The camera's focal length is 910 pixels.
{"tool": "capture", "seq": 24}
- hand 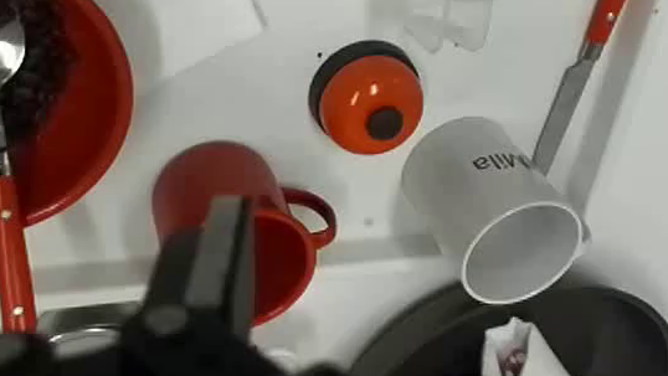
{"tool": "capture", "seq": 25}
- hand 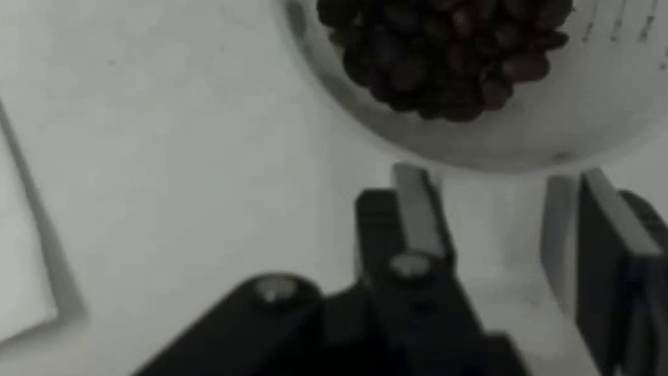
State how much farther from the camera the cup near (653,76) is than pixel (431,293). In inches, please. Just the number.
2.0

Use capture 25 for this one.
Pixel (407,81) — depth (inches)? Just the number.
8.3

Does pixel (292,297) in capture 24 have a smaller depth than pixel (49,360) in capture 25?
no

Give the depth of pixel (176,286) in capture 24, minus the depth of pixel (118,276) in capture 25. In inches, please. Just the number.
-4.6

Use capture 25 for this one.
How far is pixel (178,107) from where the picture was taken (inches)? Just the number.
9.5

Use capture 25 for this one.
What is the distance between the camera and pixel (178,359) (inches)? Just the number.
4.2

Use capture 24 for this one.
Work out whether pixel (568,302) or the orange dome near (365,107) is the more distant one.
pixel (568,302)

